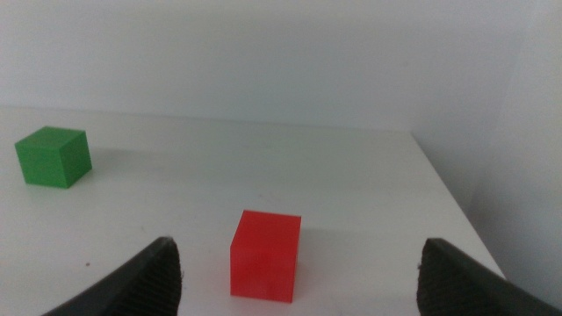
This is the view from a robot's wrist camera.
To bring the red cube at (266,254) over to the green cube at (54,157), does the robot need to move it down or up in the image?
A. down B. up
Answer: B.
Against the green cube at (54,157), is the red cube at (266,254) positioned right or left in this shot?
A. right B. left
Answer: A.
